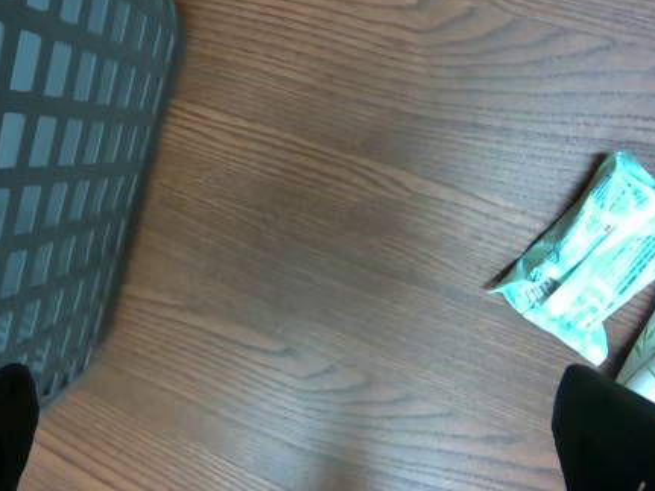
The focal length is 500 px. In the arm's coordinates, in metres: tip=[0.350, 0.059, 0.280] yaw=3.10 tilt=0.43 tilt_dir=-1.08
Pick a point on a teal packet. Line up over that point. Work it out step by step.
Teal packet: at (634, 227)
Going straight down, the gripper lands at: (370, 232)
Error right in the picture ≈ 0.165 m
Error up in the picture ≈ 0.013 m
Picture right, in the arm's axes = (cos(yaw), sin(yaw)) = (cos(3.10), sin(3.10)) = (-0.999, 0.042)
Picture up, in the arm's axes = (-sin(yaw), cos(yaw)) = (-0.042, -0.999)
Move = error right × picture right + error up × picture up = 0.165 × (-0.999, 0.042) + 0.013 × (-0.042, -0.999) = (-0.165, -0.006) m
Goal = tip + move = (0.350, 0.059) + (-0.165, -0.006) = (0.185, 0.053) m
Distance to move = √((-0.165)² + (-0.006)²) = 0.165 m
Lined up before moving (within 0.02 m)? 0.165 ≥ 0.02, so no
